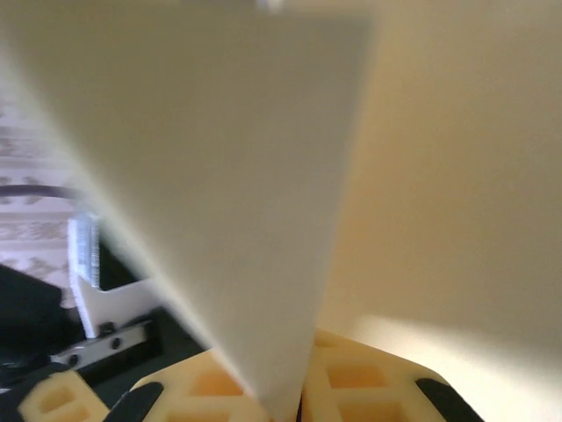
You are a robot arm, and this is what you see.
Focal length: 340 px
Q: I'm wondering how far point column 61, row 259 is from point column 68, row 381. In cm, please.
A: That's roughly 56.8 cm.
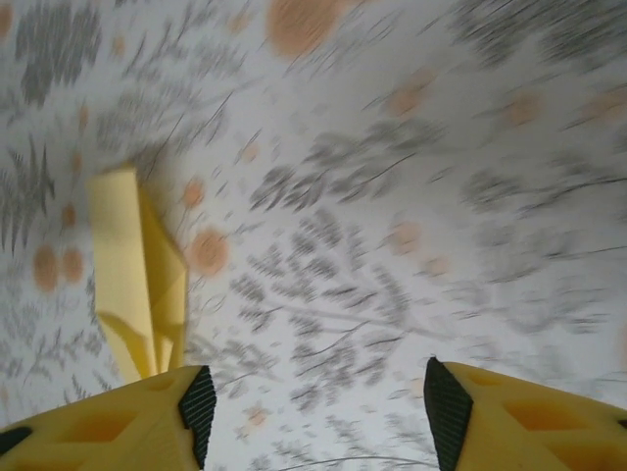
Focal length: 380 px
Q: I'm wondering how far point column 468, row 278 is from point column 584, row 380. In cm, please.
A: That's roughly 5.4 cm.
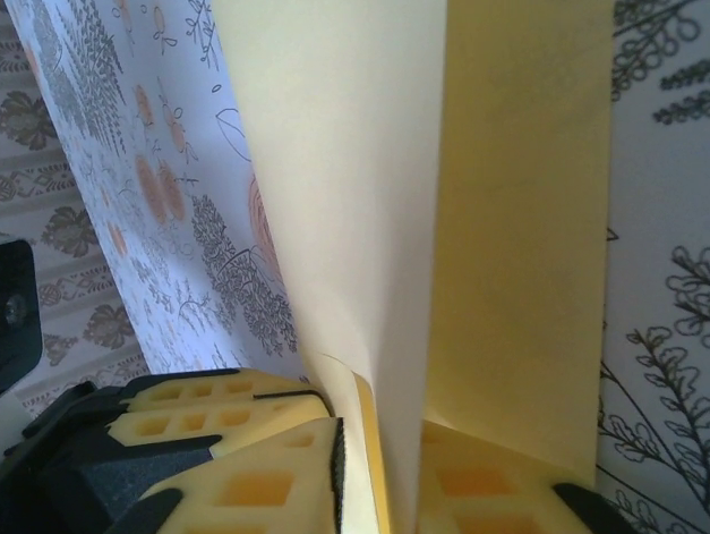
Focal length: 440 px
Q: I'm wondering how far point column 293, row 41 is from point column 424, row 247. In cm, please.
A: That's roughly 4.9 cm.
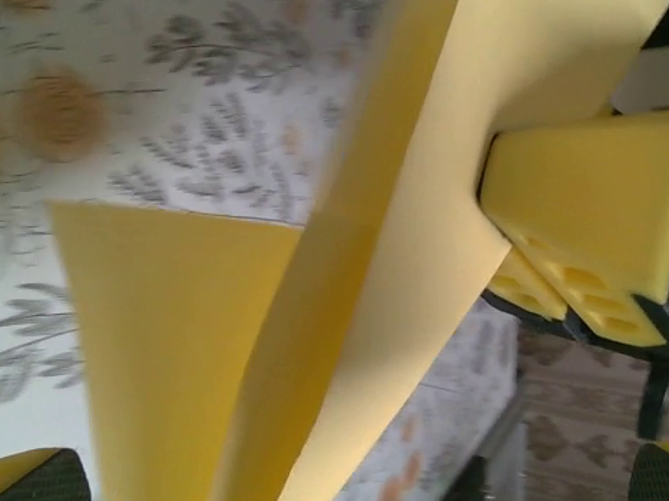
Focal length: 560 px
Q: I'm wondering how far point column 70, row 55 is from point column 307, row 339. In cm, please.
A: That's roughly 14.1 cm.
